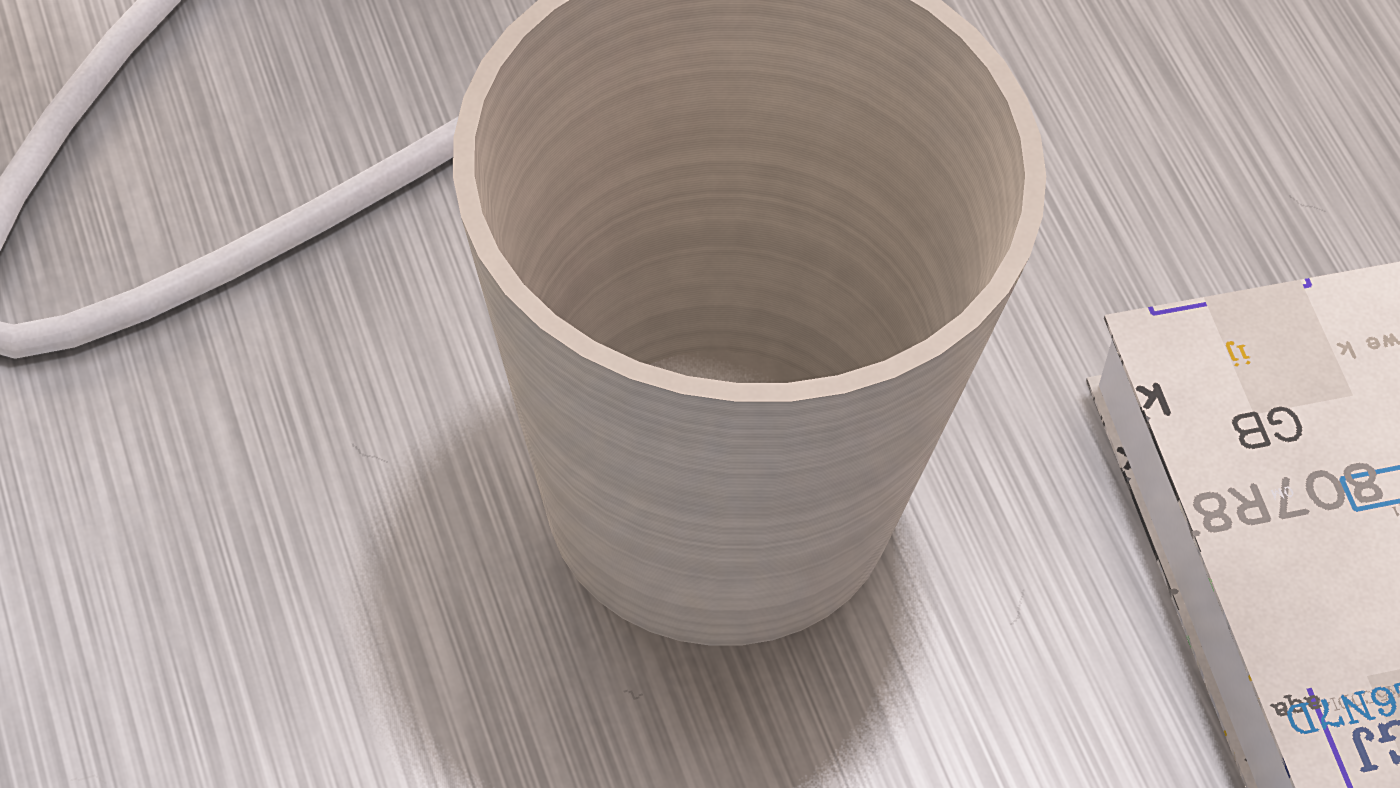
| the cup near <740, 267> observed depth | 45 centimetres |
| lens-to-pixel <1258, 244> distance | 49 centimetres |
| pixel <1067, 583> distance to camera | 45 centimetres |
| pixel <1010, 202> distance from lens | 39 centimetres |
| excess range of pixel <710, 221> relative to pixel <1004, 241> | 6 centimetres |
